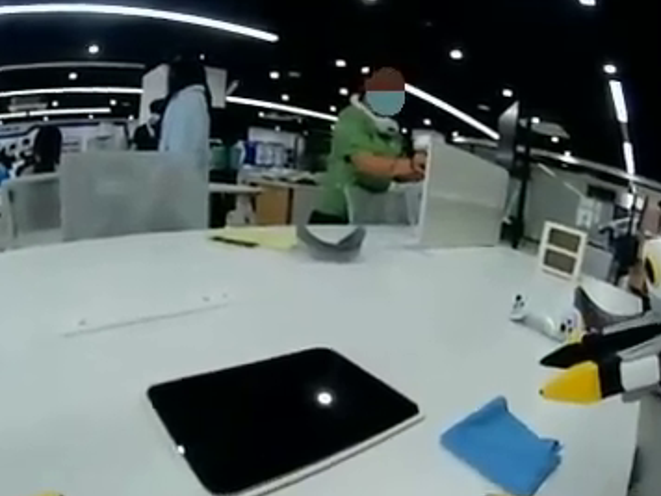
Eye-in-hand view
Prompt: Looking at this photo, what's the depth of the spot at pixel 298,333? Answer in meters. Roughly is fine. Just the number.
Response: 0.51

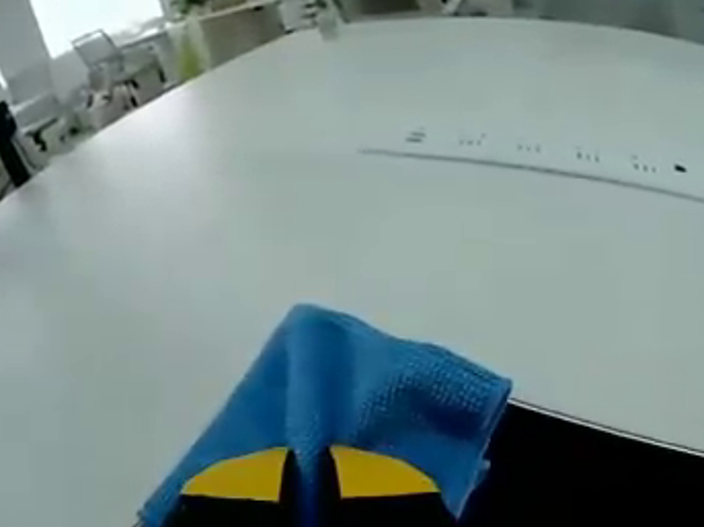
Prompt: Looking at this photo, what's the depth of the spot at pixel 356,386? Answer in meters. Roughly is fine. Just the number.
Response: 0.12

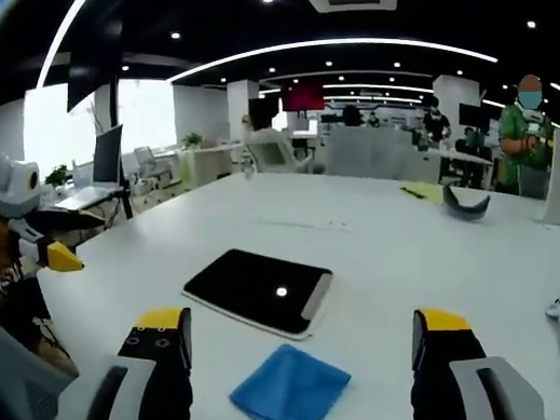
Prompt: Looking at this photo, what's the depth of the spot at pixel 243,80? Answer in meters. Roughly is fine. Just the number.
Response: 5.59

